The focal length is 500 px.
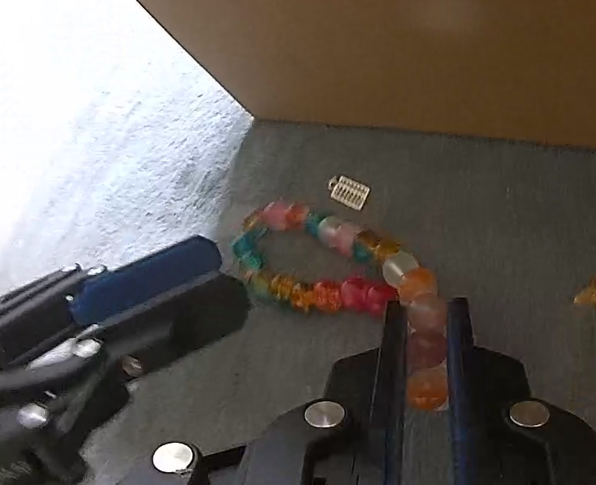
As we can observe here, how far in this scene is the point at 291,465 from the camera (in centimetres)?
6.9

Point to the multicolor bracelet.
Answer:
(332,266)

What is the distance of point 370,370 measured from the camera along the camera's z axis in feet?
0.31

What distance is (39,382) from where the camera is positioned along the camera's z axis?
0.405 feet

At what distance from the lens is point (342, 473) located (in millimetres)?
71
